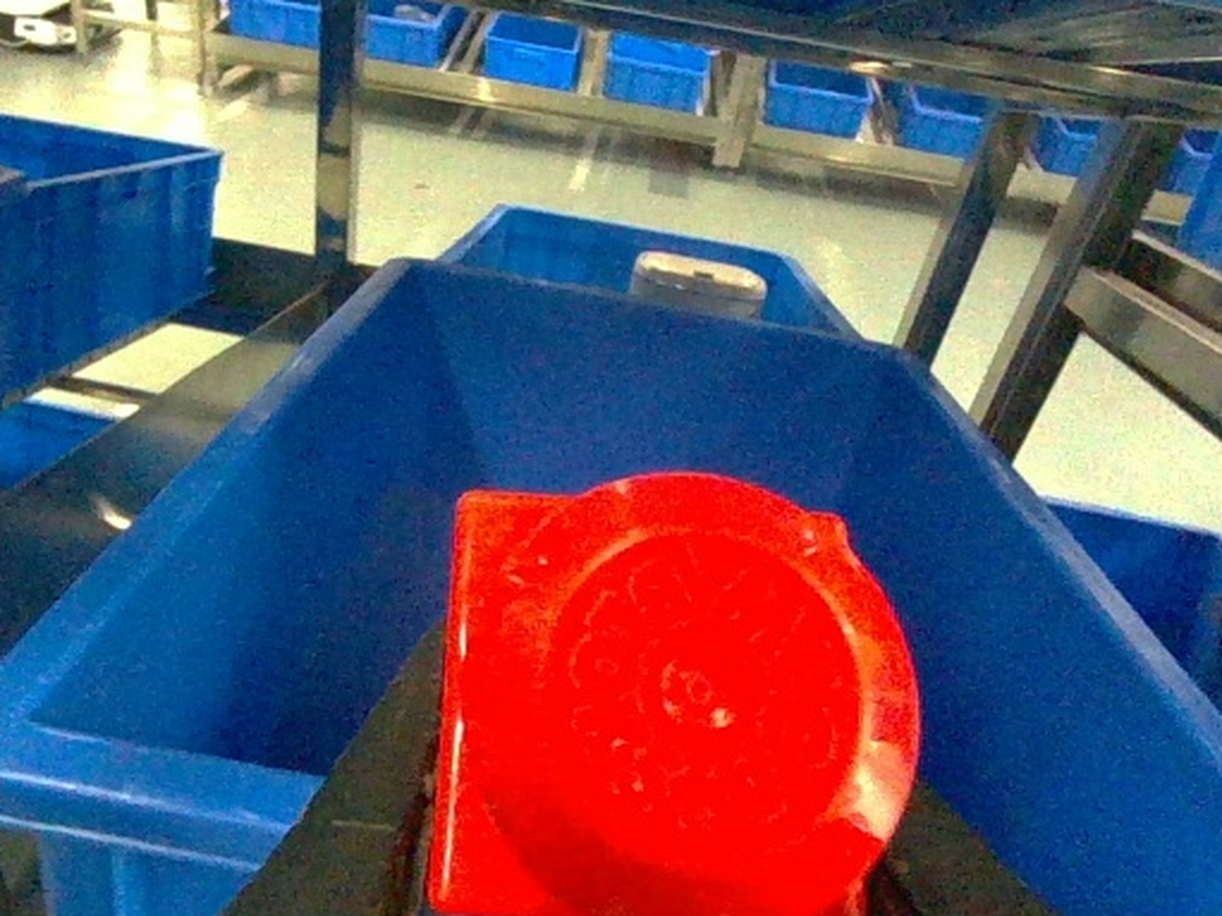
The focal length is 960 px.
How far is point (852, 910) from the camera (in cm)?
6.7
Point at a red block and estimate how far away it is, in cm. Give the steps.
Position in the image: (668, 709)
Opposite edges: (444, 691), (919, 725)
Apparent size = √((919 − 444)² + (725 − 691)²) = 476 px
Physical size ≈ 3.3 cm
Distance = focal length × physical size ÷ apparent size = 960 × 3.3 ÷ 476 = 6.7 cm
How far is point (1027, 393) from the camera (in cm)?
100.3
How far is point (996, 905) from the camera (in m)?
0.063
